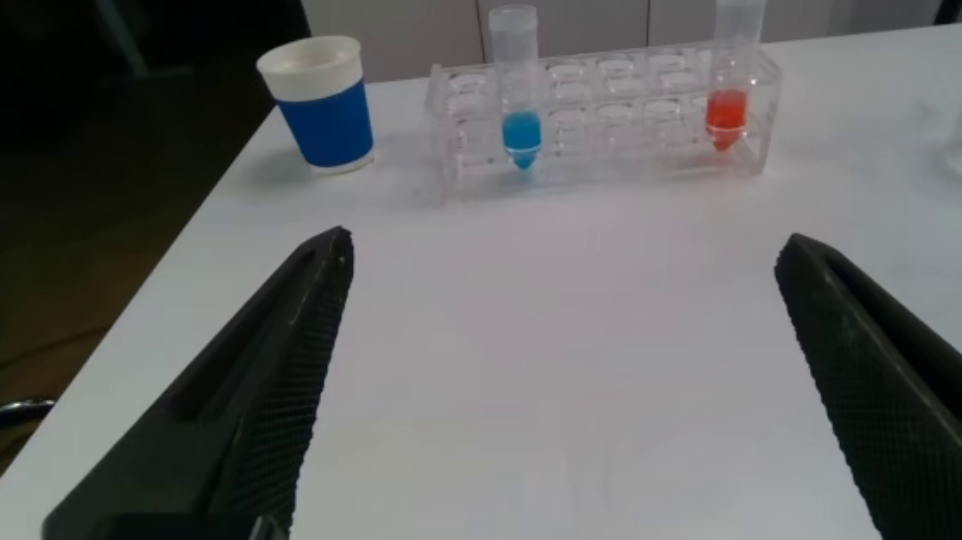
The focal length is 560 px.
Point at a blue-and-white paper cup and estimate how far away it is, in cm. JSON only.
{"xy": [333, 142], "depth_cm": 44.3}
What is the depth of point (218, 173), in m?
2.110
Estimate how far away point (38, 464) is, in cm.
27.4
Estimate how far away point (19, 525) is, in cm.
25.0
